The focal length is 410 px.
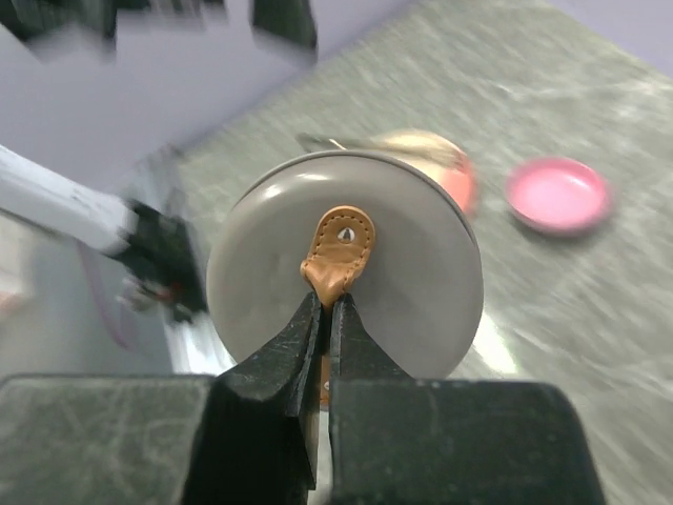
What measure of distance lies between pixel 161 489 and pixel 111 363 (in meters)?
0.75

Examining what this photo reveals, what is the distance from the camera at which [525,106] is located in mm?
602

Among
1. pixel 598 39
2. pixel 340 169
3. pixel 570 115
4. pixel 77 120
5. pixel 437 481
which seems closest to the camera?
pixel 437 481

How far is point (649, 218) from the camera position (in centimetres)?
47.8

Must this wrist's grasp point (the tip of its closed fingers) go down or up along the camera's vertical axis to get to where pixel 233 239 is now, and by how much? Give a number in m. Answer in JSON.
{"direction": "up", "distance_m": 0.022}

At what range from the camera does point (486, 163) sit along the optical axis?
1.917 ft

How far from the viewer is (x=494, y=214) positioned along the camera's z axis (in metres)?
0.55

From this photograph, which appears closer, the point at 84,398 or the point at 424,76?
the point at 84,398

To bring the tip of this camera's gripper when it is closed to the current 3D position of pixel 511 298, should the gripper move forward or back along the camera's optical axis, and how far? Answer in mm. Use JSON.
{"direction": "forward", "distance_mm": 345}

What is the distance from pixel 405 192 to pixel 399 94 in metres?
0.62

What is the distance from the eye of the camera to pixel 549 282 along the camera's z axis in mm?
487

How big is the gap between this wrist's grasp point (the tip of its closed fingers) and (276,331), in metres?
0.03

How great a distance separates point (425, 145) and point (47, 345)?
73.7cm

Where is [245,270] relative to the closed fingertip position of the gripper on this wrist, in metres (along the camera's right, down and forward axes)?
(-0.030, -0.011, 0.001)

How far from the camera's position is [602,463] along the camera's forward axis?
398 mm

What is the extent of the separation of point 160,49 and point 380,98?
382 mm

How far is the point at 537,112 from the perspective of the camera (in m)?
0.59

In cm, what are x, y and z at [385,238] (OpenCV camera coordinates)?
(1.4, -0.4, 14.0)

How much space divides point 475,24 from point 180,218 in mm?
620

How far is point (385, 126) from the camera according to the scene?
26.77 inches

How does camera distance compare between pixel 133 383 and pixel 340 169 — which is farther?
pixel 340 169

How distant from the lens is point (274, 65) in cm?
79.5

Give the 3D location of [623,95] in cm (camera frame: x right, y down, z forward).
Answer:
(37.9, -21.1, 55.7)

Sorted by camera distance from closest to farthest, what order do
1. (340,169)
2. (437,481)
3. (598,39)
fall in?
(437,481), (340,169), (598,39)

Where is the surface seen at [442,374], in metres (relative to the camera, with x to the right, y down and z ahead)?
(0.038, 0.048, 0.159)

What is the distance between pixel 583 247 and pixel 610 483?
248 millimetres

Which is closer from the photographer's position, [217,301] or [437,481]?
[437,481]
